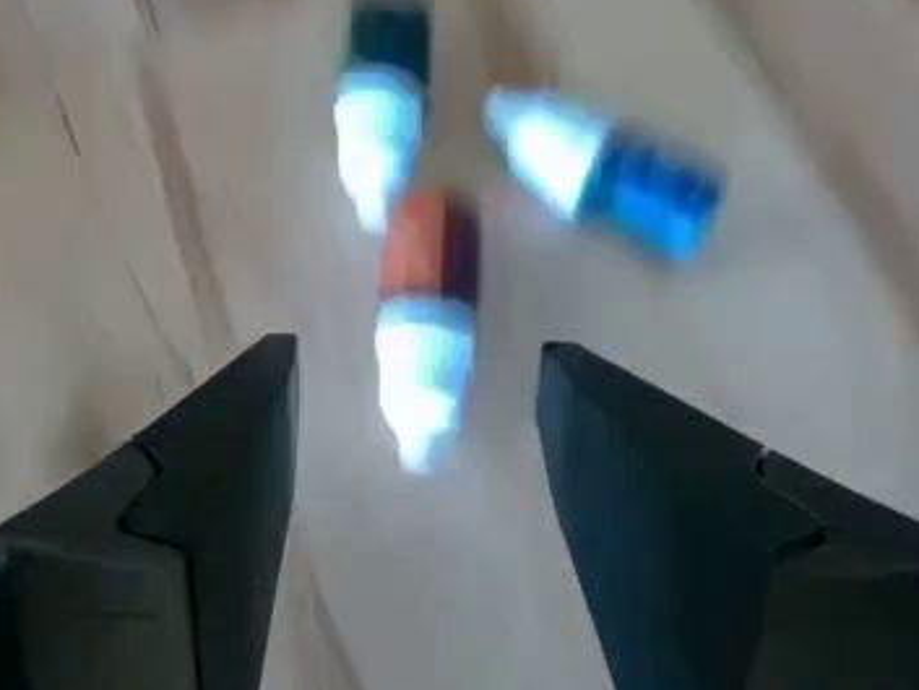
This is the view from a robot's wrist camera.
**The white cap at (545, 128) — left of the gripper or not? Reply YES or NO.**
NO

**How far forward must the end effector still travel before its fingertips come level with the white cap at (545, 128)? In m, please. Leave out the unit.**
0.076

